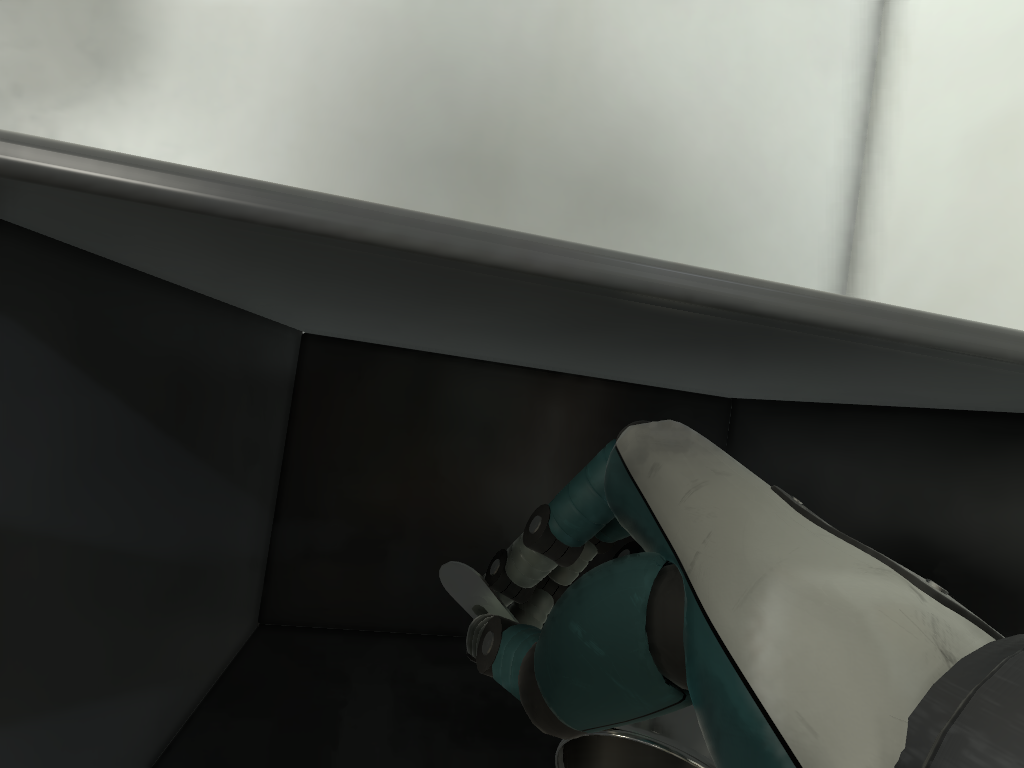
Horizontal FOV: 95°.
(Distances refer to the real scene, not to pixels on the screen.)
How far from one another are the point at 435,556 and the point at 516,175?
1.178ft

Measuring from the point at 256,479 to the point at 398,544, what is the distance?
118mm

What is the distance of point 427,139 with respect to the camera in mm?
450

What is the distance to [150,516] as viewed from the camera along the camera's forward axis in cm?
19.5

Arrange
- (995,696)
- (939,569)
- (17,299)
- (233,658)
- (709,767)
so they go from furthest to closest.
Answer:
(233,658) > (939,569) > (709,767) > (17,299) > (995,696)

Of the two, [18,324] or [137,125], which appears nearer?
[18,324]

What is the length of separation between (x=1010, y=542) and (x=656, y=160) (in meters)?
0.415

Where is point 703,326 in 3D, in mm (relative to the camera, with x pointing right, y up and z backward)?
(48, 14, -118)

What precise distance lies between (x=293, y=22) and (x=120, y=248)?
17.12 inches

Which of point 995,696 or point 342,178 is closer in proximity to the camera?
point 995,696

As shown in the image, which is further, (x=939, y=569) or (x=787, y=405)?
(x=787, y=405)

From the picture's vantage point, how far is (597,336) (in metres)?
0.161

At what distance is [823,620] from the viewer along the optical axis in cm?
6.5

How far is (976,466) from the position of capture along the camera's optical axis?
0.735 feet

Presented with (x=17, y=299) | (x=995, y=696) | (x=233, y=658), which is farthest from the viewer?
(x=233, y=658)

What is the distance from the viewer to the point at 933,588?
0.223ft

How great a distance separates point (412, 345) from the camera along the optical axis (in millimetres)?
335

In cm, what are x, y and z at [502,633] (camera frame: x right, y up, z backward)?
(-0.3, -7.6, -14.4)

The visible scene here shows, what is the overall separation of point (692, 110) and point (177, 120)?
492 millimetres

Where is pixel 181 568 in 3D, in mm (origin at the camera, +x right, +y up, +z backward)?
(-160, -89, -228)

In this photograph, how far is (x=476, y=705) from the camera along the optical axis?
30.1cm

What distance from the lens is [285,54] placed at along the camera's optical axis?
1.413 ft

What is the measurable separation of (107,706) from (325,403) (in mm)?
210
